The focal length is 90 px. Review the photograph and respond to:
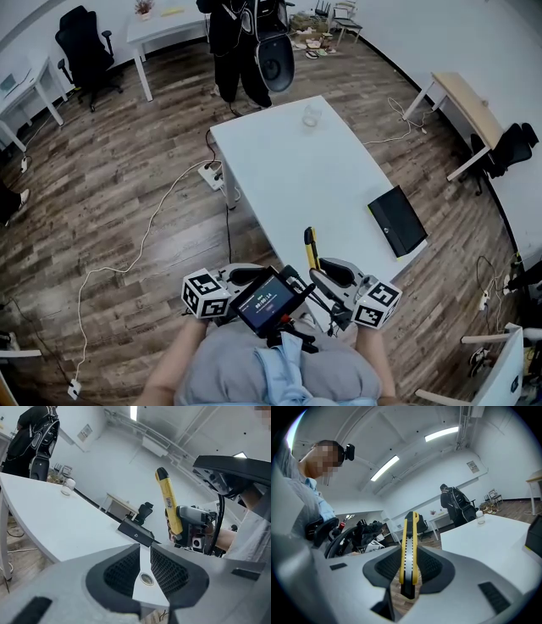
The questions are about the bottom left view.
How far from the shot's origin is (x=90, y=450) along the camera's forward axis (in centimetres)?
301.6

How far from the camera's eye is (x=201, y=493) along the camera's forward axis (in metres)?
3.28

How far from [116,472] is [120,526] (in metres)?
3.12

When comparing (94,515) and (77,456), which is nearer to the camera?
(94,515)

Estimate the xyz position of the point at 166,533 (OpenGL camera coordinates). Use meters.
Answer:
(1.189, -0.732, -3.582)

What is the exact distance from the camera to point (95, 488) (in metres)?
3.30

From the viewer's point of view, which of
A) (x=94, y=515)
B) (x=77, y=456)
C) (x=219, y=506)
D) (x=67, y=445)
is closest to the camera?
(x=219, y=506)

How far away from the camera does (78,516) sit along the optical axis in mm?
473

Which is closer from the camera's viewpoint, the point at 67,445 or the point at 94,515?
the point at 94,515

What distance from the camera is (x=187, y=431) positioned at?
1.76 m

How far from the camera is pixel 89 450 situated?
3.01 m

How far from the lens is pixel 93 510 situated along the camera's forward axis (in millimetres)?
683

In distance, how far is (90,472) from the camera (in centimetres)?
318.0

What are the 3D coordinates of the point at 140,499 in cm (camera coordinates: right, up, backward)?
(18.8, 53.8, -336.2)

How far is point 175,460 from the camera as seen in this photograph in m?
2.64

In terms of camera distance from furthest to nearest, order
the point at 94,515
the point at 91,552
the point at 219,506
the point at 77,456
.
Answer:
the point at 77,456
the point at 94,515
the point at 91,552
the point at 219,506

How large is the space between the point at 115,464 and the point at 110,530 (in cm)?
326.9

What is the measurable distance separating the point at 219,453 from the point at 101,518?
11.837 ft

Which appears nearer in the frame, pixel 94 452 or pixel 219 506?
pixel 219 506

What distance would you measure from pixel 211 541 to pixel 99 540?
0.42m

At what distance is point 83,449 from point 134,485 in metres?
2.47

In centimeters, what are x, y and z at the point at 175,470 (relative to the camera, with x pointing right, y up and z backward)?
(155.0, 170.9, -314.5)

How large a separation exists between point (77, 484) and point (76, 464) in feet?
2.82
